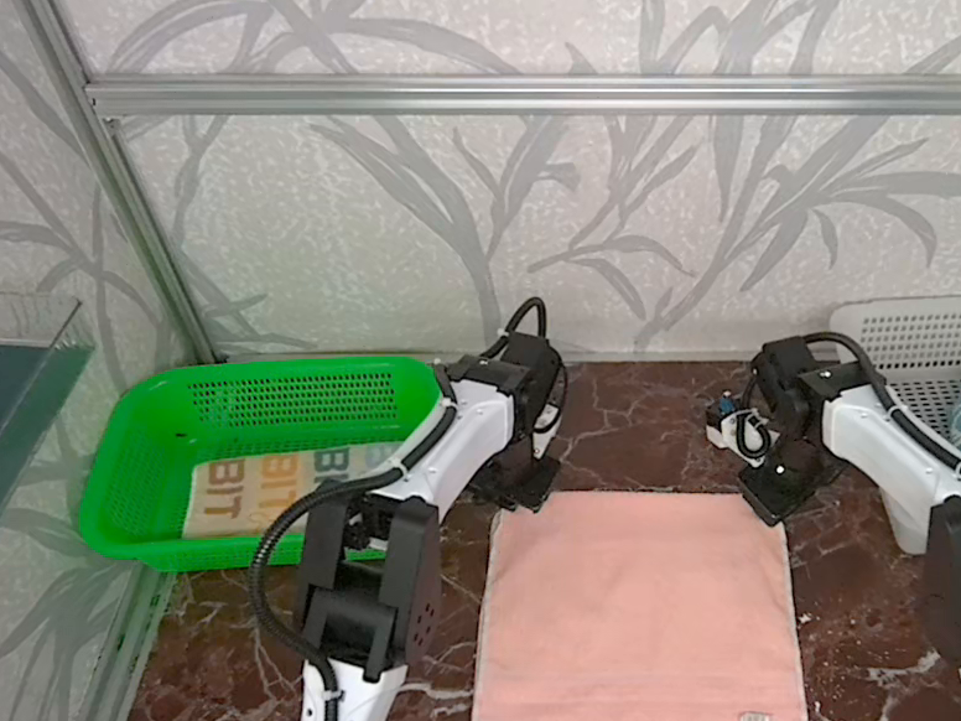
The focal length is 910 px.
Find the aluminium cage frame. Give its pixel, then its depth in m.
(115, 102), 0.955 m
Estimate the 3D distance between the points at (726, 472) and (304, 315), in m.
0.597
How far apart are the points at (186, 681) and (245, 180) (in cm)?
56.7
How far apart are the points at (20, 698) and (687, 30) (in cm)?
94.3
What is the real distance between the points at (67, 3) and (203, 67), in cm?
12.9
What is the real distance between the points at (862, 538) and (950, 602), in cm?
40.7
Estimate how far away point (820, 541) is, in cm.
105.9
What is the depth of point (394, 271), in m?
1.173
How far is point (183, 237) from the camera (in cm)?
112.2
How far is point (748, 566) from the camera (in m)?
1.025
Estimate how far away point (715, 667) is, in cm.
94.9
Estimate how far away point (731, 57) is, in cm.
96.7
